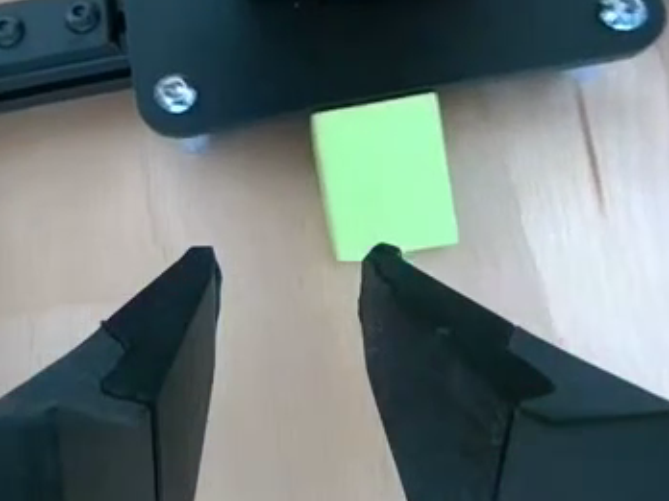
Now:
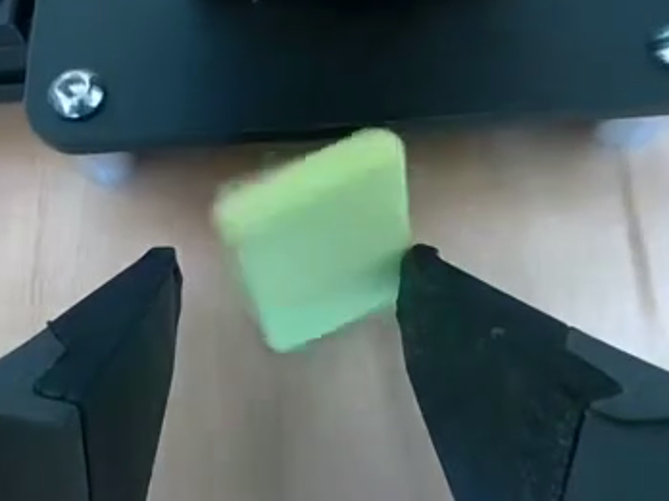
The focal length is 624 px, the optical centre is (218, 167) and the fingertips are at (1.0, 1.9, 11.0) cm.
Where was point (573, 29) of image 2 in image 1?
[537, 3]
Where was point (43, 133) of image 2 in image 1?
[153, 125]
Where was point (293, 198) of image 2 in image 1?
[337, 149]
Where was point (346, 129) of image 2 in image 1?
[376, 98]
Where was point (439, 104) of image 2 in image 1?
[442, 72]
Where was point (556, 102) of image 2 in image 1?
[526, 62]
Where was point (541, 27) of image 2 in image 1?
[513, 4]
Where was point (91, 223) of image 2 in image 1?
[188, 183]
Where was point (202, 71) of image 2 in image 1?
[267, 66]
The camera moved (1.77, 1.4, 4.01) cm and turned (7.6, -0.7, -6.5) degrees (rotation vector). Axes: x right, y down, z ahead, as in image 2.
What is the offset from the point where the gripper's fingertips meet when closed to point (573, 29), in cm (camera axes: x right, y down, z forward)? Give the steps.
Match in image 1: (537, 3)
Lens distortion: small
Corrected for the turn = (537, 3) rotated by (-7.6, 0.7, 6.5) degrees = (551, 125)
Parallax in y = 125 − 29 = 96 px
Pixels from centre = 125 − 167 = -42 px
Depth = (focal length × move down − pixels from centre × move ahead) ÷ parallax = (624 × 1.4 − (-42) × 4.01) ÷ 96 = (873.6 − (-168.42)) ÷ 96 = 1042.02 ÷ 96 = 10.9 cm
Right of the camera = (x − centre x) × depth ÷ focal length = (573 − 218) × 10.9 ÷ 624 = 6.2 cm
Down from the camera = (y − centre y) × depth ÷ focal length = (29 − 167) × 10.9 ÷ 624 = -2.4 cm
Offset = (right, down, depth) − fingertips = (6.2, -2.4, 10.9) − (1.0, 1.9, 11.0) = (5.2, -4.3, -0.1) cm
Between the fingers? no
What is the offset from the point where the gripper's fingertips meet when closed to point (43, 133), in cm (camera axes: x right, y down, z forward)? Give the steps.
Match in image 1: (153, 125)
Lens distortion: small
Corrected for the turn = (153, 125) rotated by (-7.6, 0.7, 6.5) degrees = (161, 201)
Parallax in x = 161 − 43 = 118 px
Pixels from centre = 161 − 218 = -57 px
Depth = (focal length × move right − pixels from centre × move ahead) ÷ parallax = (624 × 1.77 − (-57) × 4.01) ÷ 118 = (1104.48 − (-228.57)) ÷ 118 = 1333.05 ÷ 118 = 11.3 cm
Right of the camera = (x − centre x) × depth ÷ focal length = (43 − 218) × 11.3 ÷ 624 = -3.2 cm
Down from the camera = (y − centre y) × depth ÷ focal length = (133 − 167) × 11.3 ÷ 624 = -0.6 cm
Offset = (right, down, depth) − fingertips = (-3.2, -0.6, 11.3) − (1.0, 1.9, 11.0) = (-4.2, -2.5, 0.3) cm
Between the fingers? no
